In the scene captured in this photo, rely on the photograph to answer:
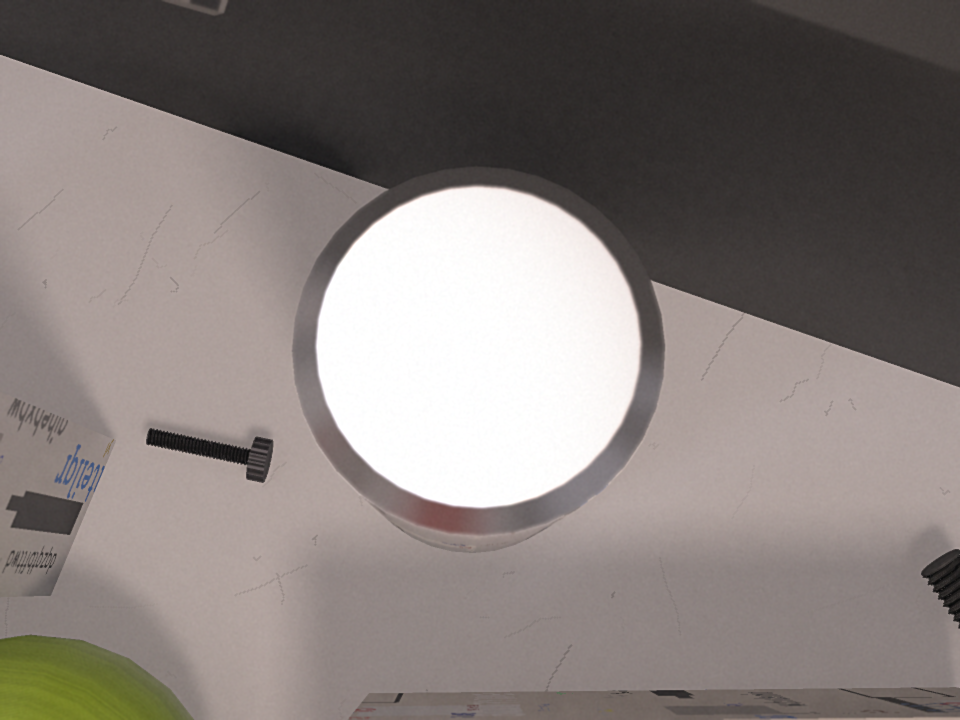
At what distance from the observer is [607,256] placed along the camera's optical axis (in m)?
0.230

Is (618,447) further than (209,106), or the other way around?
(209,106)

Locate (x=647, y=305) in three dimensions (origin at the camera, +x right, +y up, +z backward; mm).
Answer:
(24, 8, -232)

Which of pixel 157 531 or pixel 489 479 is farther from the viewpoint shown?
pixel 157 531

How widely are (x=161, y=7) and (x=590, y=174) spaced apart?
82 mm

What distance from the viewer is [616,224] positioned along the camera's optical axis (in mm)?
328

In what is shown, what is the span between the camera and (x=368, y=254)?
230mm

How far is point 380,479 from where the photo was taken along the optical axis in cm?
22.7

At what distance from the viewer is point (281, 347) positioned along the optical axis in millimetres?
363

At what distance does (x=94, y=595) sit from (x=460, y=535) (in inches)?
5.94

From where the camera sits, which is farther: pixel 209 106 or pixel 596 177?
pixel 209 106

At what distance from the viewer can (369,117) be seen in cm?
31.3

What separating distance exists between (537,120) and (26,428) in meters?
0.105

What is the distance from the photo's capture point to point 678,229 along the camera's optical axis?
0.315 meters

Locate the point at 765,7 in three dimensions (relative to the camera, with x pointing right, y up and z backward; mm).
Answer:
(35, 43, -199)

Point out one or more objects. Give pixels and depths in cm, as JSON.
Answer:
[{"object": "bolt", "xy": [219, 451], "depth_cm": 35.4}]

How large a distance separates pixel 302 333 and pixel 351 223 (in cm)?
1.7

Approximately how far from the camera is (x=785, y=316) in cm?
35.5
